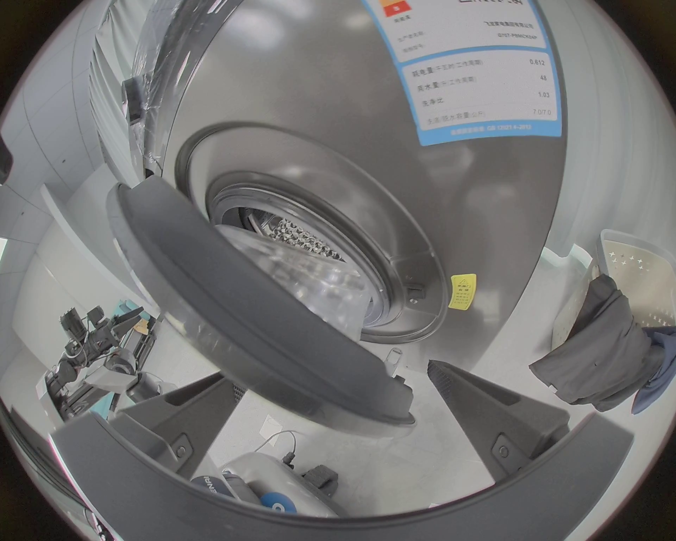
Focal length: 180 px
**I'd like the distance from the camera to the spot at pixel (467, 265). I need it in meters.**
0.110

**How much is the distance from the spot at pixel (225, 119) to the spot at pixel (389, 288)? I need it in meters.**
0.207

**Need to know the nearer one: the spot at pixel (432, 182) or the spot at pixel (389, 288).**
spot at pixel (432, 182)

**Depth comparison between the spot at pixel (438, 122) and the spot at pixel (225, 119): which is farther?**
spot at pixel (225, 119)

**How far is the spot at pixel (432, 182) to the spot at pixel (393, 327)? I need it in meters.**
0.232

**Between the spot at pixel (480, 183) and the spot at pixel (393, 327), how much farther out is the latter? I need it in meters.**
0.200

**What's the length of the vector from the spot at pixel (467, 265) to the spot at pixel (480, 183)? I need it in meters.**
0.061

